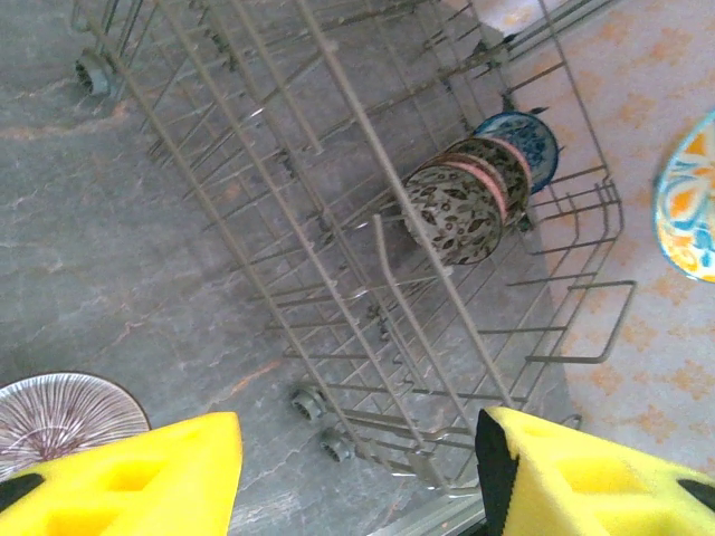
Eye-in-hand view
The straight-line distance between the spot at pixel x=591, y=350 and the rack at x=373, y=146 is 71.8 cm.
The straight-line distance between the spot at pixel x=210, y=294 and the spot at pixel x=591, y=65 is 74.1 cm.
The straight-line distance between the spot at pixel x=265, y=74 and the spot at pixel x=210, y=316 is 26.2 cm.
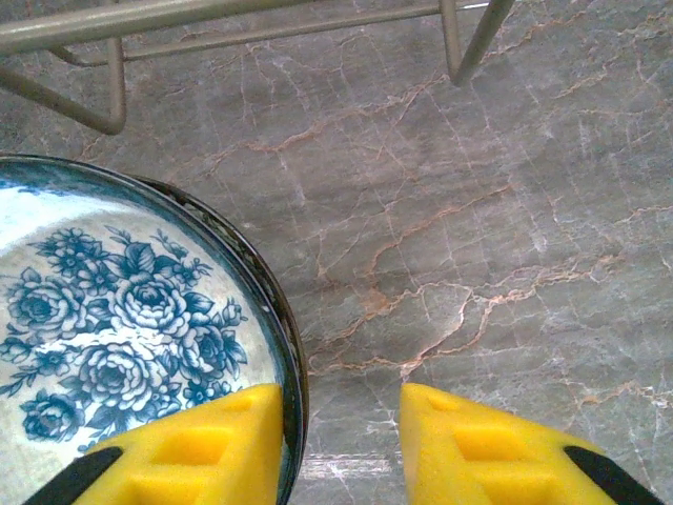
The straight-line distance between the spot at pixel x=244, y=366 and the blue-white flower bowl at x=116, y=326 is 3.9 cm.
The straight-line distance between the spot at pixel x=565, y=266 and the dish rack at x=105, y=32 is 15.5 cm.
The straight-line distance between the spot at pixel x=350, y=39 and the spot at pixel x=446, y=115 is 4.8 cm.
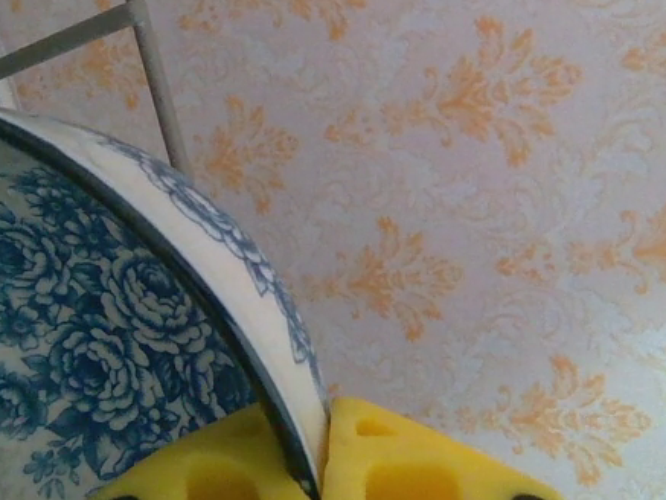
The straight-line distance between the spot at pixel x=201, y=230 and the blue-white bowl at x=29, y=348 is 8.2 cm.
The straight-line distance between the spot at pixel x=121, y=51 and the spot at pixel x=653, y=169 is 25.5 cm.
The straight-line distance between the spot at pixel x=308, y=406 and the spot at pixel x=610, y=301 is 20.0 cm.
